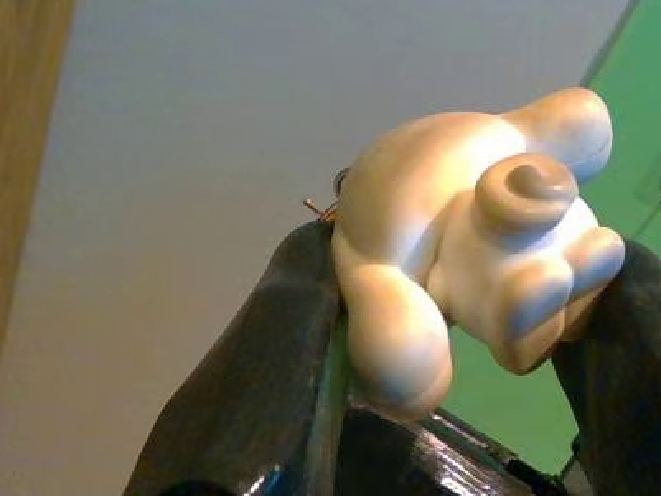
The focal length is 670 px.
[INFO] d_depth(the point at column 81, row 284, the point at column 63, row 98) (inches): 2.9
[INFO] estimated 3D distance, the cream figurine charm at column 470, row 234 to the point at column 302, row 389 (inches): 1.1
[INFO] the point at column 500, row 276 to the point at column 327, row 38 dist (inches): 12.8
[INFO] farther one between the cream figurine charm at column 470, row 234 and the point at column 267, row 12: point at column 267, row 12
